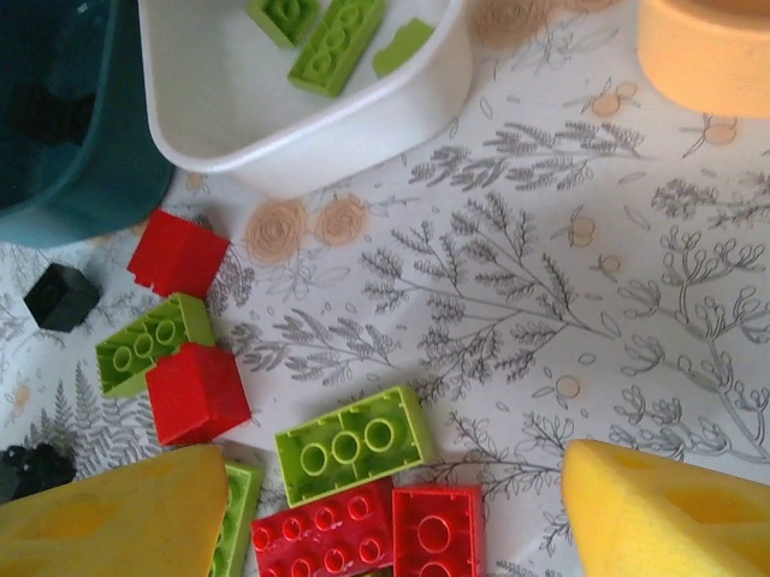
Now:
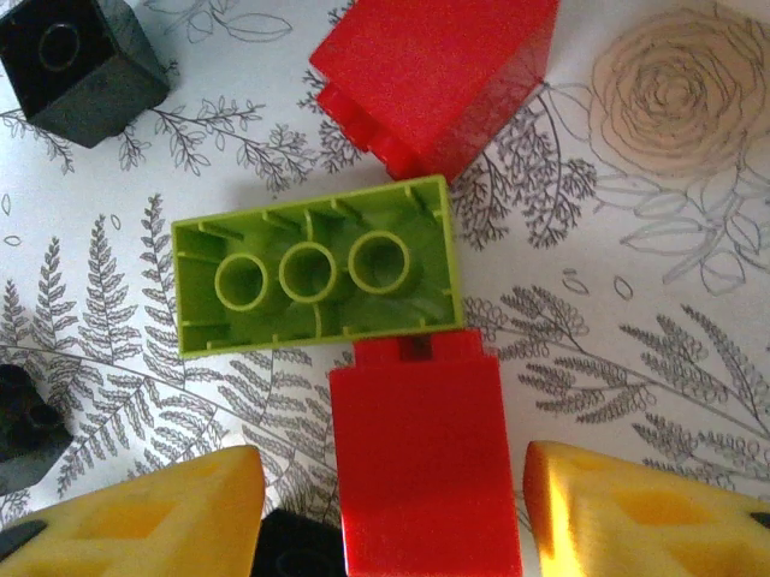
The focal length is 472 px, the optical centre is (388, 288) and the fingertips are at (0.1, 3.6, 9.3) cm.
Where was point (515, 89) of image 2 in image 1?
[220, 250]
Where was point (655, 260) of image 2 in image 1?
[278, 295]
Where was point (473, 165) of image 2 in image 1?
[212, 284]
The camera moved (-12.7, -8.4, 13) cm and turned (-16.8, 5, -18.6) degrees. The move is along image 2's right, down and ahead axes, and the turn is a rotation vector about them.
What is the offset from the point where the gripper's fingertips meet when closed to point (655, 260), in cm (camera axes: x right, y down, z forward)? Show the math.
In image 1: (278, 295)
Lens distortion: small
Without the rotation = (278, 295) rotated by (16.8, -5, 18.6) degrees = (254, 108)
Parallax in x = 254 − 655 = -401 px
Pixels from centre = 254 − 388 = -134 px
Depth = (focal length × move right − pixels from centre × move ahead) ÷ parallax = (472 × (-12.7) − (-134) × 13) ÷ (-401) = (-5994.4 − (-1742)) ÷ (-401) = -4252.4 ÷ (-401) = 10.6 cm
Right of the camera = (x − centre x) × depth ÷ focal length = (655 − 388) × 10.6 ÷ 472 = 6.0 cm
Down from the camera = (y − centre y) × depth ÷ focal length = (260 − 288) × 10.6 ÷ 472 = -0.6 cm
From the fingertips = (right, down, depth) − fingertips = (6.0, -0.6, 10.6) − (0.1, 3.6, 9.3) = (5.9, -4.2, 1.3) cm
Is that point where the fingertips would close? no
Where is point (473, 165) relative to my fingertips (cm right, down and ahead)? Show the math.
In image 1: (212, 284)
Lens distortion: small
Without the rotation = (212, 284) rotated by (16.8, -5, 18.6) degrees = (186, 70)
Parallax in x = 186 − 473 = -287 px
Pixels from centre = 186 − 388 = -202 px
Depth = (focal length × move right − pixels from centre × move ahead) ÷ parallax = (472 × (-12.7) − (-202) × 13) ÷ (-287) = (-5994.4 − (-2626)) ÷ (-287) = -3368.4 ÷ (-287) = 11.7 cm
Right of the camera = (x − centre x) × depth ÷ focal length = (473 − 388) × 11.7 ÷ 472 = 2.1 cm
Down from the camera = (y − centre y) × depth ÷ focal length = (165 − 288) × 11.7 ÷ 472 = -3.0 cm
From the fingertips = (right, down, depth) − fingertips = (2.1, -3.0, 11.7) − (0.1, 3.6, 9.3) = (2.0, -6.6, 2.4) cm
Is that point where the fingertips would close? no
